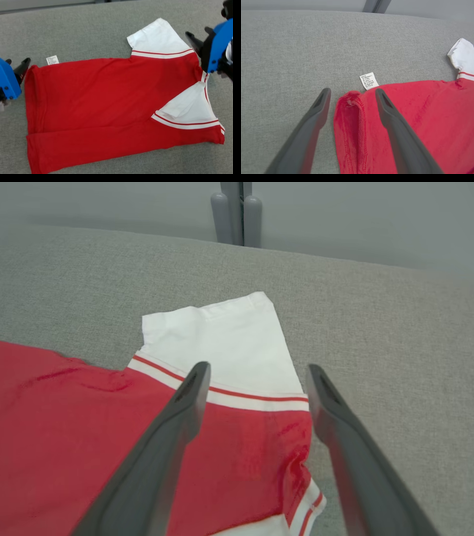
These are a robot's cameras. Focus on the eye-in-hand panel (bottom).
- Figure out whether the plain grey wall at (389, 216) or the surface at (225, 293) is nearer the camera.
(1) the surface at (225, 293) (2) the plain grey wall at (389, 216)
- 1
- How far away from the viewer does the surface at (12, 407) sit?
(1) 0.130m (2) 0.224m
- 2
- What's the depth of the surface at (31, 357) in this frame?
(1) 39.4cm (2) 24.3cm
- 2
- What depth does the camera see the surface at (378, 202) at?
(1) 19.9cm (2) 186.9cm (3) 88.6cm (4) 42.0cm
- 4
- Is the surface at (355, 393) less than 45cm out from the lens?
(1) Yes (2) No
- 1
